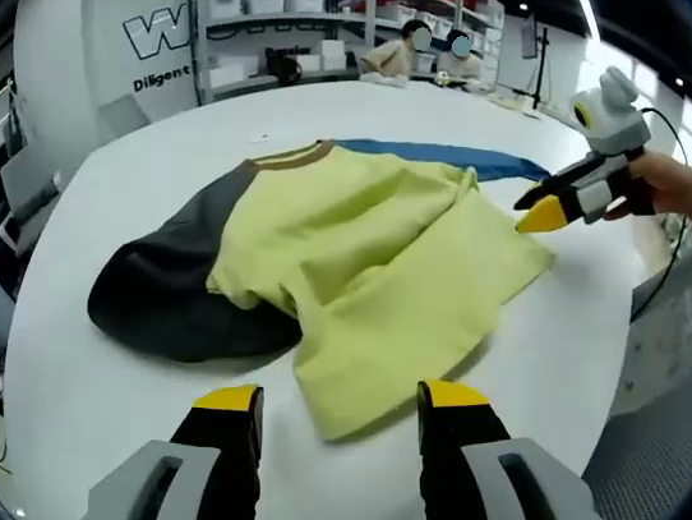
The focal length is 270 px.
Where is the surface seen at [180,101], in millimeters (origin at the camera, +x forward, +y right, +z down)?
(1787, -1470, -1430)

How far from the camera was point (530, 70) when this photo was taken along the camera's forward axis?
109.71 inches

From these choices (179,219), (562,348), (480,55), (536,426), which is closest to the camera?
(536,426)

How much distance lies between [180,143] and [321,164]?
36.0 cm

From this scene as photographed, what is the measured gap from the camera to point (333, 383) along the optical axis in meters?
0.13

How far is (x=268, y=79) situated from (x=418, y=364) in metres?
2.24

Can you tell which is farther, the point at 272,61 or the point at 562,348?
the point at 272,61

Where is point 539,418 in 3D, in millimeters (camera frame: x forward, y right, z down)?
(120, 127, 102)

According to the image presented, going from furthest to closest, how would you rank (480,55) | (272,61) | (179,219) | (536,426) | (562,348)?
(480,55), (272,61), (179,219), (562,348), (536,426)

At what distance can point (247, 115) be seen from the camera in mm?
576

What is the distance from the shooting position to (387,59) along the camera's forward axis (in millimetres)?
1631

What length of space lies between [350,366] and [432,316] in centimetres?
6.0

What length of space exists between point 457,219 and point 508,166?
0.25 meters

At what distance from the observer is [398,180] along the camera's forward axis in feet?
0.85

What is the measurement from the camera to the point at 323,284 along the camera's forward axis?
0.17 meters

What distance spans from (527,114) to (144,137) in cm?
154.2

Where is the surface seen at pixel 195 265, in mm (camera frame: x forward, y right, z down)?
(191, -118, 4)

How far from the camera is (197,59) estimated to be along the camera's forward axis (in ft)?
5.34

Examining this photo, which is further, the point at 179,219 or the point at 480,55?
the point at 480,55

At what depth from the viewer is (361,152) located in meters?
0.37

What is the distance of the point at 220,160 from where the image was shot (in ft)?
1.21

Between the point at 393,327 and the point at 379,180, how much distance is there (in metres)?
0.15
